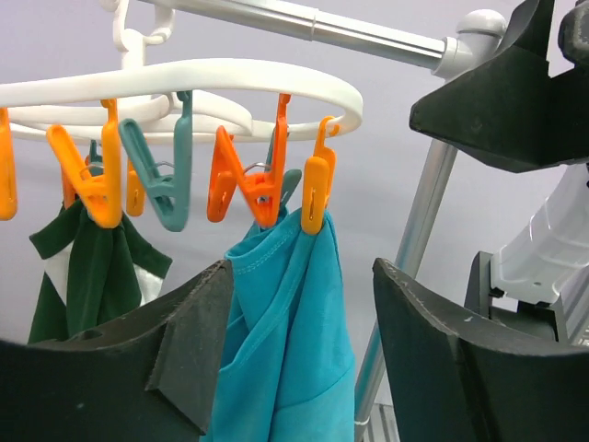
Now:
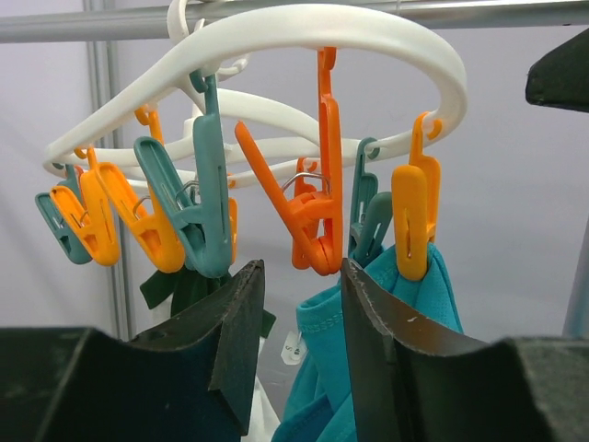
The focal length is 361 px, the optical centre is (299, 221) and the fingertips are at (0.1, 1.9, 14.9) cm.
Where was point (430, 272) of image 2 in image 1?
[323, 229]
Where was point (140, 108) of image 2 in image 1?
[113, 98]
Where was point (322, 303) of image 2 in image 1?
[248, 253]
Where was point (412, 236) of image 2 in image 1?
[315, 204]
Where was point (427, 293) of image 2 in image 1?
[321, 244]
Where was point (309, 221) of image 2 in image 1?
[258, 196]
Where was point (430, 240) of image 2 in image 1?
[325, 207]
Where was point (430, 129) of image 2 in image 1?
[331, 128]
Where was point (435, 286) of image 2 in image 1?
[327, 239]
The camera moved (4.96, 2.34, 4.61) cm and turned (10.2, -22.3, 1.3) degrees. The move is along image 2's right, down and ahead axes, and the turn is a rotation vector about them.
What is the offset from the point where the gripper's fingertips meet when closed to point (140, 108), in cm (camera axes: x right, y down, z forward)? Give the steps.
In image 1: (113, 98)
Lens distortion: small
Corrected for the turn = (113, 98) rotated by (-10.2, 22.3, -1.3) degrees = (270, 178)
Parallax in x = 270 - 140 = 130 px
Pixels from centre = 270 - 299 = -29 px
Depth = (focal length · move right - pixels from centre · move ahead) / parallax = (361 · 4.96 - (-29) · 4.61) / 130 = (1790.56 - (-133.69)) / 130 = 1924.25 / 130 = 14.8 cm
Right of the camera = (x - centre x) · depth / focal length = (140 - 299) · 14.8 / 361 = -6.5 cm
Down from the camera = (y - centre y) · depth / focal length = (108 - 221) · 14.8 / 361 = -4.6 cm
From the fingertips = (right, down, depth) - fingertips = (-6.5, -4.6, 14.8) - (0.1, 1.9, 14.9) = (-6.6, -6.5, -0.1) cm
If I closed now, would that point be between the fingertips? no
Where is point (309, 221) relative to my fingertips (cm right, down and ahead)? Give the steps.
In image 1: (258, 196)
Lens distortion: small
Corrected for the turn = (258, 196) rotated by (-10.2, 22.3, -1.3) degrees = (402, 261)
Parallax in x = 402 - 309 = 93 px
Pixels from centre = 402 - 299 = 103 px
Depth = (focal length · move right - pixels from centre · move ahead) / parallax = (361 · 4.96 - 103 · 4.61) / 93 = (1790.56 - 474.83) / 93 = 1315.73 / 93 = 14.1 cm
Right of the camera = (x - centre x) · depth / focal length = (309 - 299) · 14.1 / 361 = 0.4 cm
Down from the camera = (y - centre y) · depth / focal length = (221 - 221) · 14.1 / 361 = 0.0 cm
From the fingertips = (right, down, depth) - fingertips = (0.4, 0.0, 14.1) - (0.1, 1.9, 14.9) = (0.3, -1.9, -0.8) cm
If I closed now, would that point be between the fingertips? maybe
